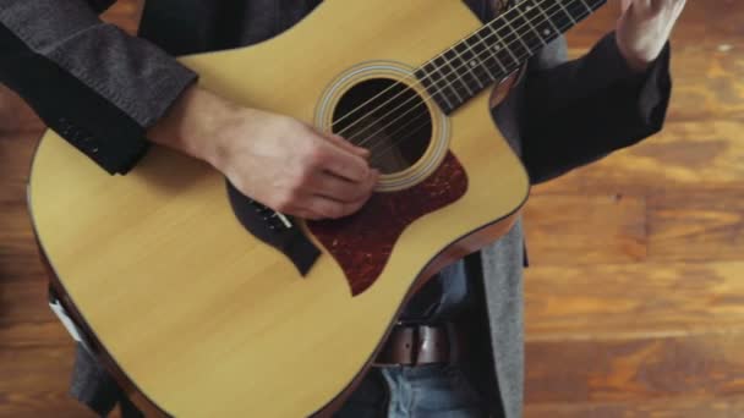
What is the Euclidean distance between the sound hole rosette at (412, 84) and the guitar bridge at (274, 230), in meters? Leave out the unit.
0.186

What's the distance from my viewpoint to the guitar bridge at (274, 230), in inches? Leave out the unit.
40.3

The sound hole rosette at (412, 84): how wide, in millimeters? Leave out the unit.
120

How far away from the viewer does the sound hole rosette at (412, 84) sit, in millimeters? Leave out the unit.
1062

